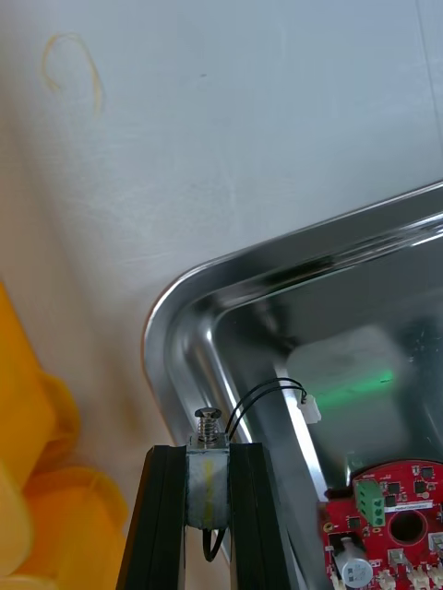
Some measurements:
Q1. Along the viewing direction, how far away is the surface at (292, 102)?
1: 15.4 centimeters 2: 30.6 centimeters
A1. 1: 15.4 centimeters

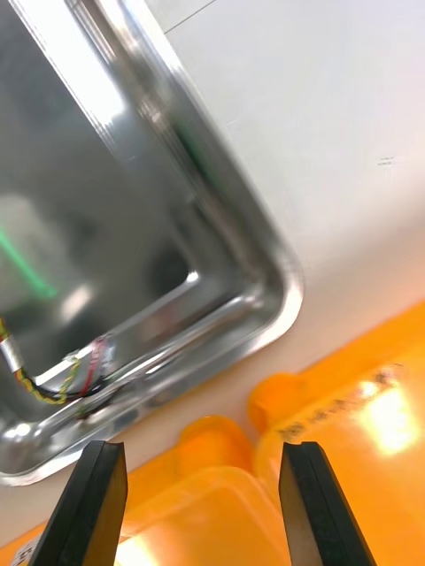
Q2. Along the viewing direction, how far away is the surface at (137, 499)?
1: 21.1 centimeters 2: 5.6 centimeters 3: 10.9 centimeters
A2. 1: 21.1 centimeters

